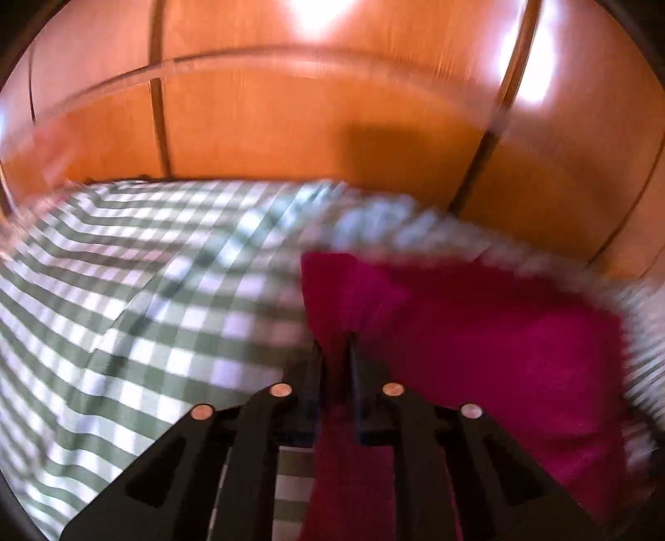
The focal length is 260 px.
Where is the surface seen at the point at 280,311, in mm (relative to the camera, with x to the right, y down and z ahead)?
(-28, 17, 140)

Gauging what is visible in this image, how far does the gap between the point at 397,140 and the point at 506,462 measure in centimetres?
26.8

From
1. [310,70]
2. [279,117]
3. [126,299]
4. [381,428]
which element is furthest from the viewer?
[279,117]

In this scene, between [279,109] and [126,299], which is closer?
[126,299]

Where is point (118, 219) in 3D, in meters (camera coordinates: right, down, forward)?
(-0.206, -0.060, 0.180)

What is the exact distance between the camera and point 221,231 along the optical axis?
0.162 m

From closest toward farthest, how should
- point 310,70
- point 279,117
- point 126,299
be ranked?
point 126,299, point 310,70, point 279,117

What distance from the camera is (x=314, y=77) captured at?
184 mm

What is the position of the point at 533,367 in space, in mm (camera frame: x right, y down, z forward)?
(137, 58, 128)

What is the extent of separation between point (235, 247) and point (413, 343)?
0.417 ft

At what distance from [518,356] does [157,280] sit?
23.1 centimetres

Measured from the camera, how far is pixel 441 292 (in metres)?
0.163

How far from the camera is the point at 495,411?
11.3 cm

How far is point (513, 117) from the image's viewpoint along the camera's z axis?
0.180 metres

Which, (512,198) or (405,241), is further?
(512,198)

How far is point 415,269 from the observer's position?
0.177 metres

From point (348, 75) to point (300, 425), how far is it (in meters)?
0.258

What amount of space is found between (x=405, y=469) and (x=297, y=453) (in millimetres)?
69

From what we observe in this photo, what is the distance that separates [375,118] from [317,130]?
59 millimetres

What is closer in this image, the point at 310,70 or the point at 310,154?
the point at 310,70

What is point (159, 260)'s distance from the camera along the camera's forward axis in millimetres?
148

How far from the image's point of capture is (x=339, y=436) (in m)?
0.097

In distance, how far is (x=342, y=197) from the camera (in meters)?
0.229
